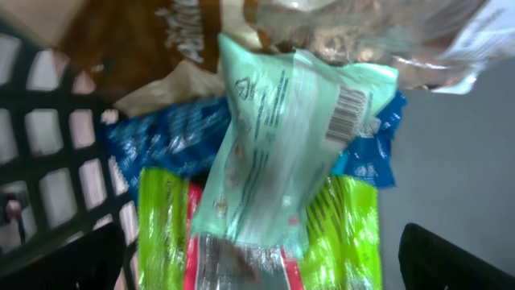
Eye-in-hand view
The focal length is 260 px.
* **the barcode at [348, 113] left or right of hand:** right
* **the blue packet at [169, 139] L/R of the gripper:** left
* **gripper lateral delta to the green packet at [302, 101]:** right: 0.021 m
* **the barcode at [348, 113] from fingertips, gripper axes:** right: 0.042 m / up: 0.032 m / forward: 0.044 m
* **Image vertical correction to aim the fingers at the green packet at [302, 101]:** up
